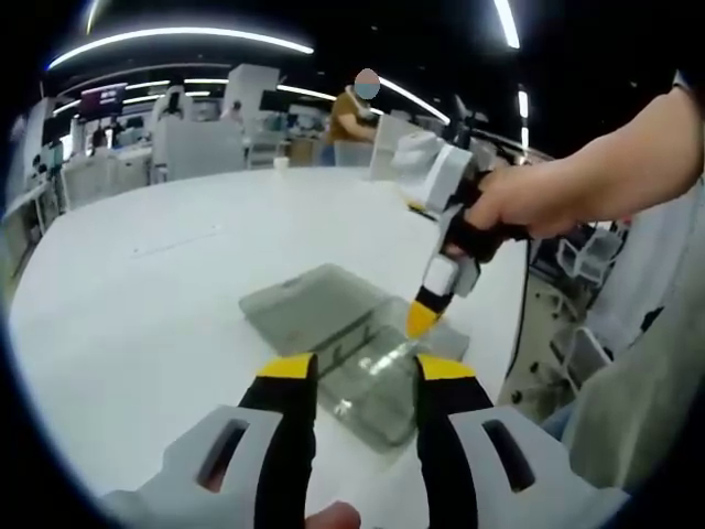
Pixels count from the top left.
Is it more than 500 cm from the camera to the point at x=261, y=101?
no
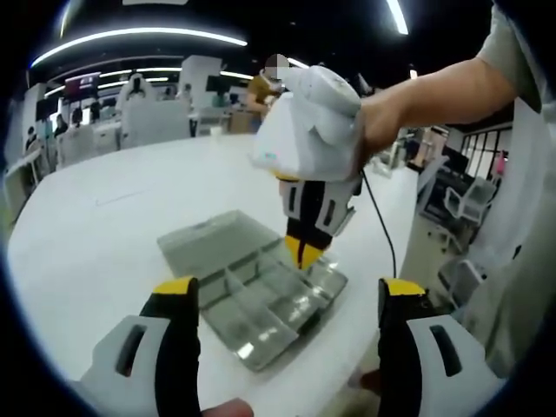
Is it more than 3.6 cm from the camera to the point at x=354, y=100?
yes
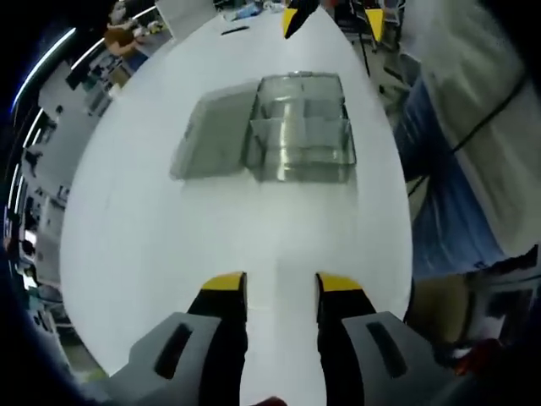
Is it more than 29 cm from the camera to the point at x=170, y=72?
yes
